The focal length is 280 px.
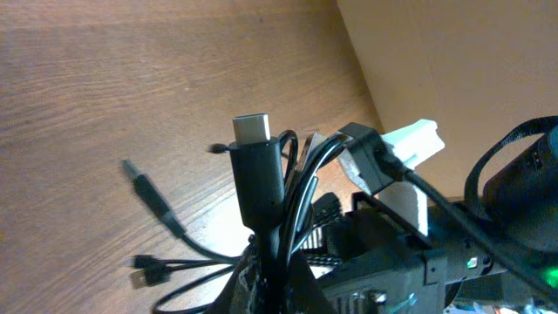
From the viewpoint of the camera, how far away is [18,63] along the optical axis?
28.0 cm

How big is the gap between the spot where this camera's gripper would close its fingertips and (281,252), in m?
0.015

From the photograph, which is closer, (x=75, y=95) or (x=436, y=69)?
(x=75, y=95)

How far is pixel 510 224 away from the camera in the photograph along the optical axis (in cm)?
18.0

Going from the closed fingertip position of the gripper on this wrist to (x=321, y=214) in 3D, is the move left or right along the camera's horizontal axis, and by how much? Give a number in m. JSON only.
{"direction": "right", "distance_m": 0.035}

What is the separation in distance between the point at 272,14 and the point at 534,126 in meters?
0.547

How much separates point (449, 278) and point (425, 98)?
29.92 inches

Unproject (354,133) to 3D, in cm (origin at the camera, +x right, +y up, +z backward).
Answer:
(5.0, 1.6, -18.9)

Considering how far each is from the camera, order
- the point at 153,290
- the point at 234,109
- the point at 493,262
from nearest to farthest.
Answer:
the point at 493,262
the point at 153,290
the point at 234,109

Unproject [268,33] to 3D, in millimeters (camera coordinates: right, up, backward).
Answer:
(-25, 258, -587)

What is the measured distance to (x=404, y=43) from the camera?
2.649ft

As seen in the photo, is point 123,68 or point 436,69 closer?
point 123,68

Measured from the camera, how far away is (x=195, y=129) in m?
0.414

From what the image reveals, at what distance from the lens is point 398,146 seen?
0.577 ft

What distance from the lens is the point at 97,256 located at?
0.296 meters

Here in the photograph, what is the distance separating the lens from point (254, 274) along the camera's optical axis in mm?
71

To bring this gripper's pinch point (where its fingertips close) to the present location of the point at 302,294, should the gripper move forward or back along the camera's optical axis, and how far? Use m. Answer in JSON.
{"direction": "back", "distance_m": 0.033}

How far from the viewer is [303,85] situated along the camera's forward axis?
0.644m

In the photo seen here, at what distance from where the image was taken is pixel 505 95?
72.9cm

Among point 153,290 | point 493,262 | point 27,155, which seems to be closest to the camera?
point 493,262

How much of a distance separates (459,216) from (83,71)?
0.395m

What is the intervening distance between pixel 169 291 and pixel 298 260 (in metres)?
0.327

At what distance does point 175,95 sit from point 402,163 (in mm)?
331

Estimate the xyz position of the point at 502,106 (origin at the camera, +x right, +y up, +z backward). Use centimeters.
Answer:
(59.0, 13.5, -74.2)

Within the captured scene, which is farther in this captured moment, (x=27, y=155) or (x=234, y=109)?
(x=234, y=109)

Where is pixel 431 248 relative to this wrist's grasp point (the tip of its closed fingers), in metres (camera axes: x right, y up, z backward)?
(0.091, -0.020, -0.073)

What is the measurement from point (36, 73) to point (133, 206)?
0.556 feet
